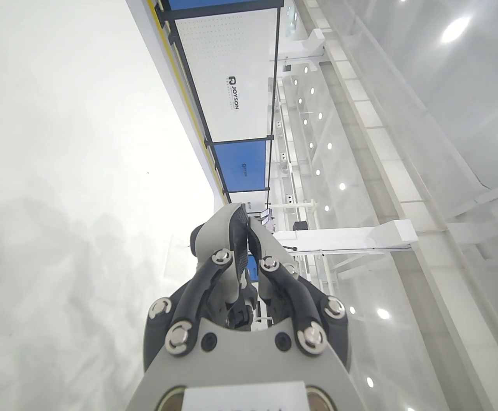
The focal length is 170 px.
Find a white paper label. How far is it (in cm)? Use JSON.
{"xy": [277, 396], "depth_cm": 4.7}
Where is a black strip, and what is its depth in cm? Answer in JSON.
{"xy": [277, 33], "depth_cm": 161.1}
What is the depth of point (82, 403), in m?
0.163
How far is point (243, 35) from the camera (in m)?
1.589
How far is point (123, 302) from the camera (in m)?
0.238
